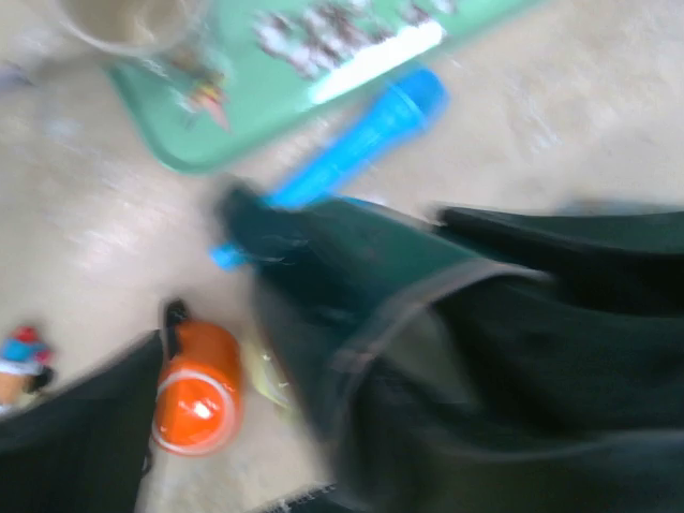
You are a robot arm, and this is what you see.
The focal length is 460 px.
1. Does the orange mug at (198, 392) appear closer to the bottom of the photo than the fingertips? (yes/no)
Yes.
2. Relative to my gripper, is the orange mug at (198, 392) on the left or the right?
Relative to the end effector, the orange mug at (198, 392) falls on the left.
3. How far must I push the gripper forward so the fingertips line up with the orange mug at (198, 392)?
Measured along the approach axis, the fingertips are short of the orange mug at (198, 392) by 8.1 centimeters.
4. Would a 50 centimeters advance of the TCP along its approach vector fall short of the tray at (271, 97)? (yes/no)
no
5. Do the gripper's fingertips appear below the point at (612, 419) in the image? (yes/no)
No.
